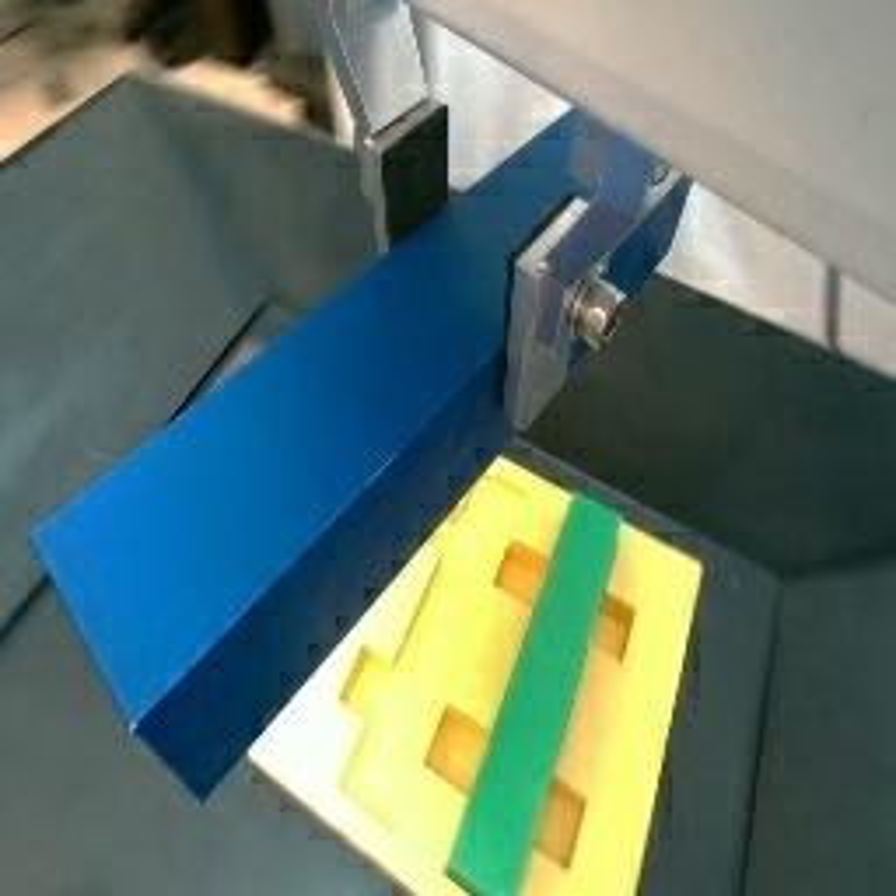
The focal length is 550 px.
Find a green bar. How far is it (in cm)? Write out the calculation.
Location: (498, 827)
Edge pixels: (510, 689), (567, 706)
Size in the image = √((567 − 510)² + (706 − 689)²) = 59 px
Actual size ≈ 3.4 cm
Depth = focal length × actual size / size in the image = 550 × 3.4 / 59 = 31.7 cm
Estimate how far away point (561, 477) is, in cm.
49.0
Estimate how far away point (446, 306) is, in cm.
14.6
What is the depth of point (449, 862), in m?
0.285
